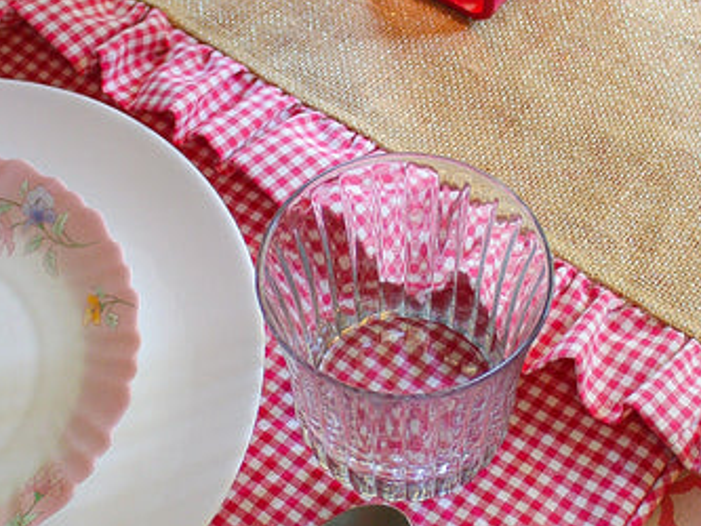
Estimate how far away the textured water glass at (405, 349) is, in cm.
76.9
